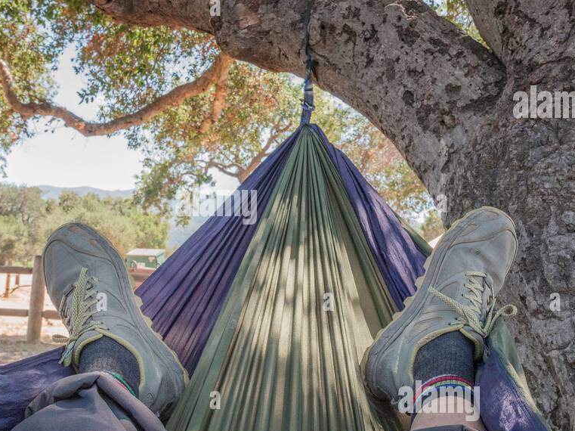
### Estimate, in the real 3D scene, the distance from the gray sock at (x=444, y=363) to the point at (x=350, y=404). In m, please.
0.119 m.

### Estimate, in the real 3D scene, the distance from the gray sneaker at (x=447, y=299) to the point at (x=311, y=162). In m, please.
0.411 m.

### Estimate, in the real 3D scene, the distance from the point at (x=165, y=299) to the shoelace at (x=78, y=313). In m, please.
0.162 m.

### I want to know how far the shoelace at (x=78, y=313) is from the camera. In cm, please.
100.1 cm.

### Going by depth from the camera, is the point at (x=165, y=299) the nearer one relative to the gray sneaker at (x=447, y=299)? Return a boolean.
False

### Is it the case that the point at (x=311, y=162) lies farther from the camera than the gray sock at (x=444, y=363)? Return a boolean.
True

